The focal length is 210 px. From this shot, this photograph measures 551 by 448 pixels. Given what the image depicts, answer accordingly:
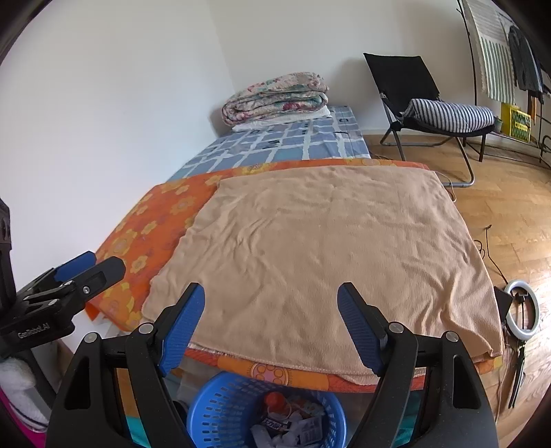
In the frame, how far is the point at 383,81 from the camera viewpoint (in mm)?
1089

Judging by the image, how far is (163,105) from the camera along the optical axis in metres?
0.961

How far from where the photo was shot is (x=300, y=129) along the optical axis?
109.5 centimetres

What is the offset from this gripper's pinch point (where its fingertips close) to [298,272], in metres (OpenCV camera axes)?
(0.044, 0.036, 0.218)

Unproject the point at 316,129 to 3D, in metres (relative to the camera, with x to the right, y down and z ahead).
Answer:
(0.243, -0.536, 1.035)

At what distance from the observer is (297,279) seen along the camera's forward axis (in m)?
0.339

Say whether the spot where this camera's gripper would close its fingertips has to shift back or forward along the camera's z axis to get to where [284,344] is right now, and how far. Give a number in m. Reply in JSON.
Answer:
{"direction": "forward", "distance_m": 0.136}

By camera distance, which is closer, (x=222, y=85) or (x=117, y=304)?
(x=117, y=304)

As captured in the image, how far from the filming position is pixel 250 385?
347mm

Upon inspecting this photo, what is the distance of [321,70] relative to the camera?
138.6 cm

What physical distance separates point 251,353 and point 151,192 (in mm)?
908

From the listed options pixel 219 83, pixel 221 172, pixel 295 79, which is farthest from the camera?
pixel 219 83

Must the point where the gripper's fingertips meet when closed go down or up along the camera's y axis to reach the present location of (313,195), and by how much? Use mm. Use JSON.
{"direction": "up", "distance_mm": 117}

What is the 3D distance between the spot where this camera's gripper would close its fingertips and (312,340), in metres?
0.182

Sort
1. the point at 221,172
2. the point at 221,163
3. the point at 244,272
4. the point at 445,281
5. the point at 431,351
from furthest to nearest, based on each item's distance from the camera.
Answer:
the point at 221,163
the point at 221,172
the point at 244,272
the point at 445,281
the point at 431,351

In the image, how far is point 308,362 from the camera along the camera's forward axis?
0.785 feet

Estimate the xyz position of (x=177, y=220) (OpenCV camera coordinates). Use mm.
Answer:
(-289, -27, 610)

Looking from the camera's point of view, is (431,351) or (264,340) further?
(264,340)

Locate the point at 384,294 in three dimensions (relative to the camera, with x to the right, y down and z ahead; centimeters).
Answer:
(17.1, 9.8, 27.5)

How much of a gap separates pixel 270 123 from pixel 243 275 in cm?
124.1

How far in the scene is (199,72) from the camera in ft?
3.918

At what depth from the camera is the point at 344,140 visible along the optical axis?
2.718 ft

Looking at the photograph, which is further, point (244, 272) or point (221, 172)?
point (221, 172)

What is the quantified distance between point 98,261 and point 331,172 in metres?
0.850

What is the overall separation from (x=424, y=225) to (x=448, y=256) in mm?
88

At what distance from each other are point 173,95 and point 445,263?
1.468m

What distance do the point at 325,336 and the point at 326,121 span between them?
124.4 centimetres
